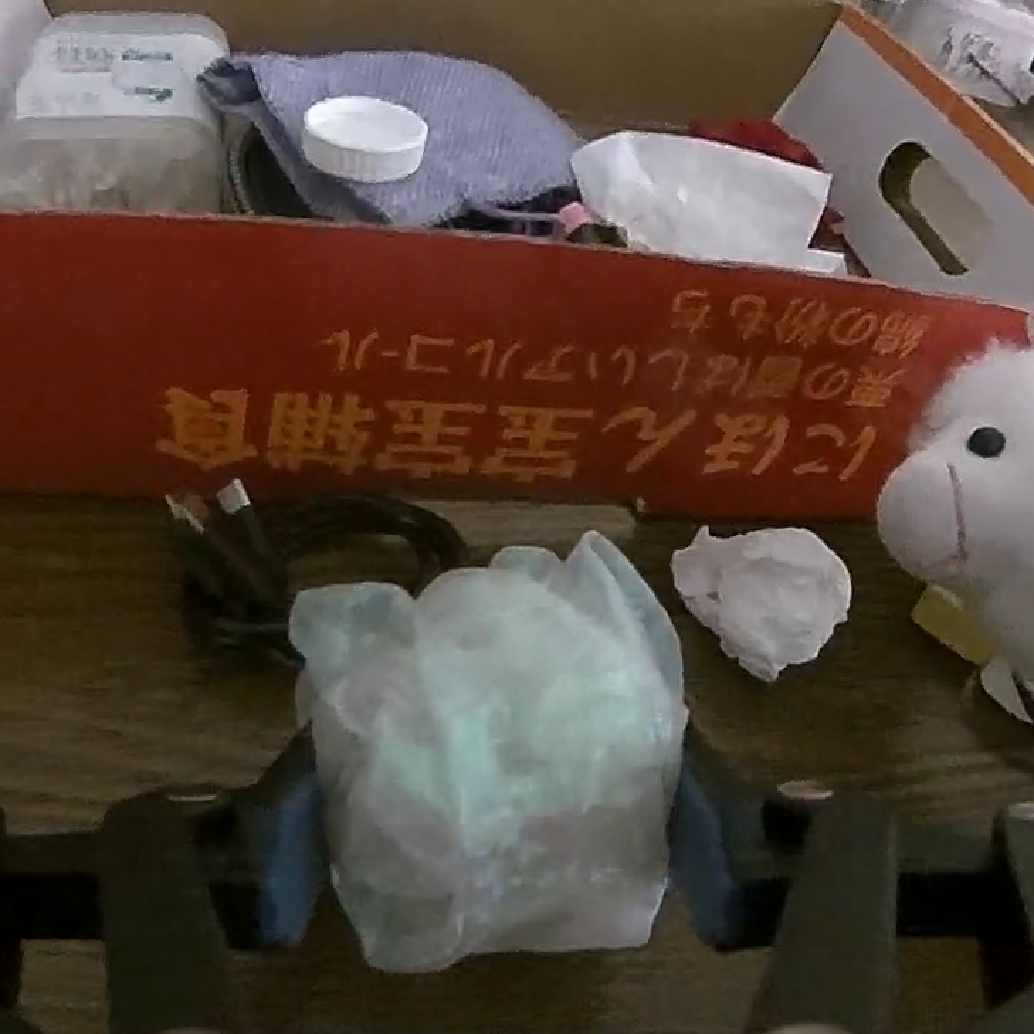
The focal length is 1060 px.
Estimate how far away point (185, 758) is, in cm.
17.8
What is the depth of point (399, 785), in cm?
12.5
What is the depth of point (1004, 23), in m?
0.558
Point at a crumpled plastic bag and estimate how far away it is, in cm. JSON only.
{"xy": [497, 741], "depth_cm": 12.9}
